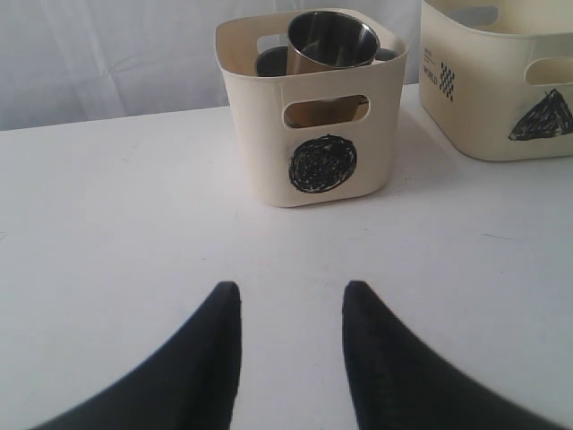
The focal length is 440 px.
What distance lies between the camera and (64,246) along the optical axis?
1.563 ft

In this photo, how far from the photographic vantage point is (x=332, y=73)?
16.06 inches

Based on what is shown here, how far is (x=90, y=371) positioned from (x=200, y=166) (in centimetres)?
31.7

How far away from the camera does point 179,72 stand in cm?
77.2

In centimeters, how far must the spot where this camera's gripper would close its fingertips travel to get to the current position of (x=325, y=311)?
26.1

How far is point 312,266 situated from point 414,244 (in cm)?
10.5

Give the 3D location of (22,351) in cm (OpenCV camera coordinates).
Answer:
(-21.1, 12.6, 35.9)

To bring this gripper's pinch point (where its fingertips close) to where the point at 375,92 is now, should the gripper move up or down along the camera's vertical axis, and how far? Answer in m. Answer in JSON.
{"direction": "up", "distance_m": 0.131}

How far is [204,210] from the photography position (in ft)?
1.690

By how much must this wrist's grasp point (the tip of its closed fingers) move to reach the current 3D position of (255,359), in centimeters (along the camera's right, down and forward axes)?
(-2.4, 9.2, 21.4)

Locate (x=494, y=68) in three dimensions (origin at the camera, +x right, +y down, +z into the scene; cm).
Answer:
(22.7, -13.7, 48.1)

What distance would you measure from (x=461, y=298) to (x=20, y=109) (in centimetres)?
77.9

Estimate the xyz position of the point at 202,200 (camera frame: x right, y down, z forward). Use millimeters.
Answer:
(-99, 6, 534)

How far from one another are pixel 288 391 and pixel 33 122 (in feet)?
2.365

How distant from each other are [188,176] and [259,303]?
25.2 centimetres

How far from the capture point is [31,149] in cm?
68.3

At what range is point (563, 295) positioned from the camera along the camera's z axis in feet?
1.205

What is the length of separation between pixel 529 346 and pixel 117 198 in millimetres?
460

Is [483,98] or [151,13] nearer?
[483,98]

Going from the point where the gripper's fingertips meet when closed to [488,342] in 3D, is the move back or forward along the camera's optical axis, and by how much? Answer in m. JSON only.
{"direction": "forward", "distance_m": 0.212}

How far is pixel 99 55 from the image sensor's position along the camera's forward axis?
0.752 m

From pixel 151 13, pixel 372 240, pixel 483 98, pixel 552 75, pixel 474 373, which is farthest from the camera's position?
pixel 151 13

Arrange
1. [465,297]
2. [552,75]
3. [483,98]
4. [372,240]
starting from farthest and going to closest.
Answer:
[552,75], [483,98], [372,240], [465,297]

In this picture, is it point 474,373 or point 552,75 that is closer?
point 474,373

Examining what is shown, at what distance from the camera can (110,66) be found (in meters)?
0.761

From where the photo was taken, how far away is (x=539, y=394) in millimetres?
300
